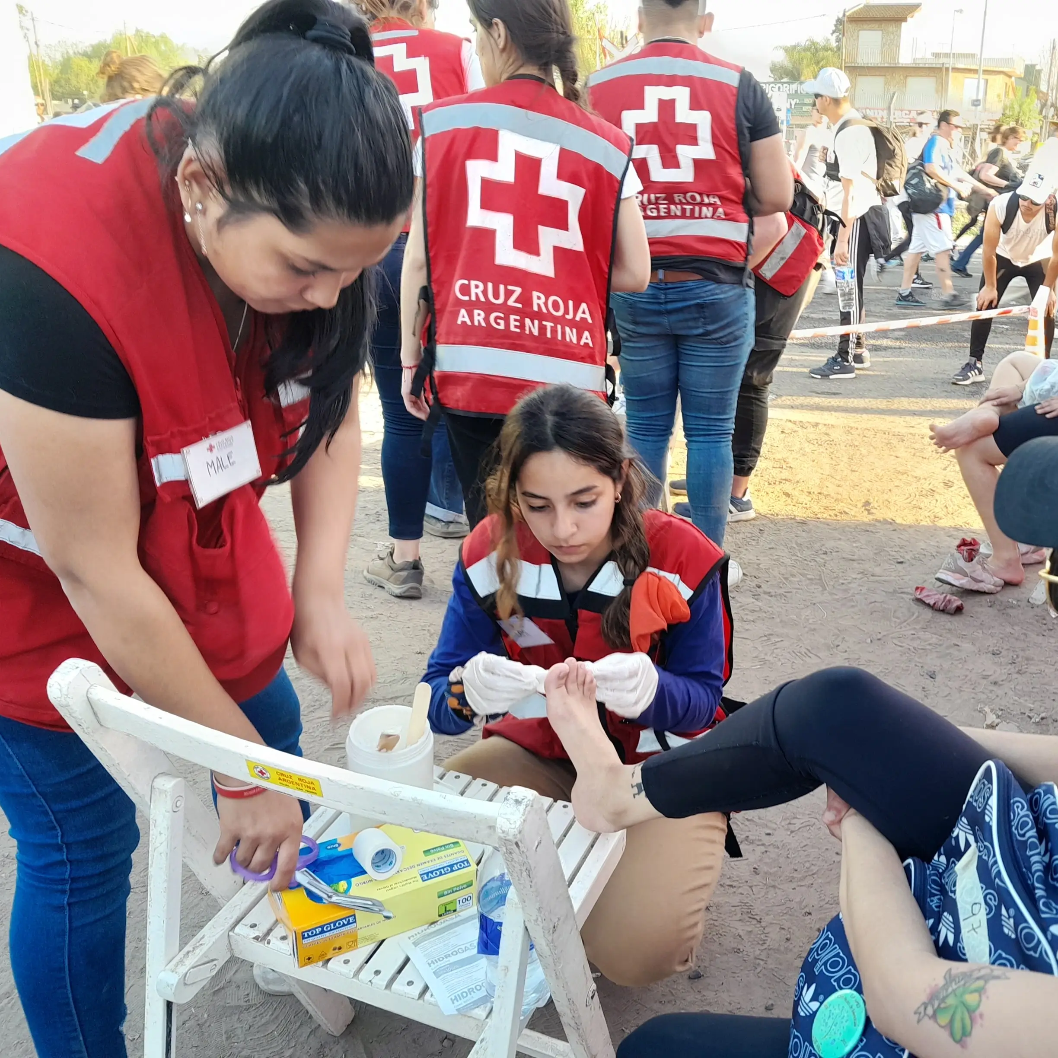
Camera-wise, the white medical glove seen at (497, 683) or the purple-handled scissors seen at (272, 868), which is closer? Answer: The purple-handled scissors.
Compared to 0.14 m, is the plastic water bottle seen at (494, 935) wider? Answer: No.
